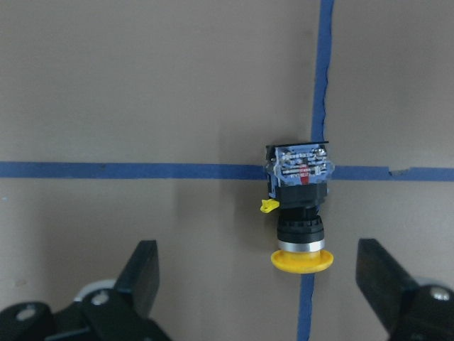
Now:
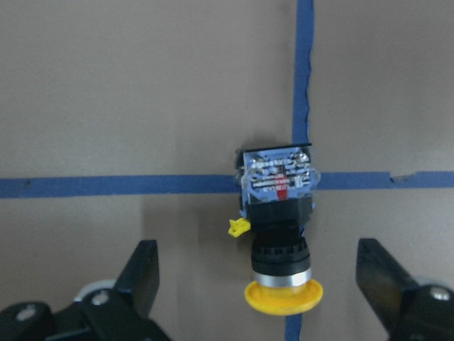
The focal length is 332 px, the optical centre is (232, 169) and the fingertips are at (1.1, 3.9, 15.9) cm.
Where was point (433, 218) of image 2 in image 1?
[423, 206]
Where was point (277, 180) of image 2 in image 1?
[301, 168]
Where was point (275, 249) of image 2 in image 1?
[298, 222]
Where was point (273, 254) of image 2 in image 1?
[296, 226]
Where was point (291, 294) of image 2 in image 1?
[308, 258]
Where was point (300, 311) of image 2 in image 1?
[316, 270]
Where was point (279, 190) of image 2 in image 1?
[302, 176]
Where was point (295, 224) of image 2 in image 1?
[313, 204]
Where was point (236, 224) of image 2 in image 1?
[267, 202]
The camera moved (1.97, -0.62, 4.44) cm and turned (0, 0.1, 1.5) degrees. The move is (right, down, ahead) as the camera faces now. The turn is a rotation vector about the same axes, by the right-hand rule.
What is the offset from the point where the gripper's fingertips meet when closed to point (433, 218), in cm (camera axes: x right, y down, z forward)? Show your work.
Same point in image 1: (423, 206)
Lens distortion: small
With the camera's turn undone = (423, 206) rotated by (0, -0.1, -1.5) degrees = (423, 201)
Shift in y = 201 - 218 = -17 px
Pixels from centre = 201 - 169 = 32 px
Depth = (focal length * move down - pixels from centre * move ahead) / shift = (332 * (-0.62) - 32 * 4.44) / (-17) = (-205.84 - 142.08) / (-17) = -347.92 / (-17) = 20.5 cm
Right of the camera = (x - centre x) * depth / focal length = (433 - 232) * 20.5 / 332 = 12.4 cm
Down from the camera = (y - centre y) * depth / focal length = (218 - 169) * 20.5 / 332 = 3.0 cm
Offset = (right, down, depth) - fingertips = (12.4, 3.0, 20.5) - (1.1, 3.9, 15.9) = (11.3, -0.9, 4.6) cm
Would the fingertips close on that exact spot? no
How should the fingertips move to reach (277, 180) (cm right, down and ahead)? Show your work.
Same point in image 1: (301, 168)
Lens distortion: small
With the camera's turn undone = (301, 168) rotated by (0, -0.1, -1.5) degrees = (300, 166)
Shift in x = 300 - 277 = 23 px
Pixels from centre = 300 - 232 = 68 px
Depth = (focal length * move right - pixels from centre * move ahead) / shift = (332 * 1.97 - 68 * 4.44) / 23 = (654.04 - 301.92) / 23 = 352.12 / 23 = 15.3 cm
Right of the camera = (x - centre x) * depth / focal length = (277 - 232) * 15.3 / 332 = 2.1 cm
Down from the camera = (y - centre y) * depth / focal length = (180 - 169) * 15.3 / 332 = 0.5 cm
Offset = (right, down, depth) - fingertips = (2.1, 0.5, 15.3) - (1.1, 3.9, 15.9) = (1.0, -3.4, -0.6) cm
Would the fingertips close on that exact spot? no
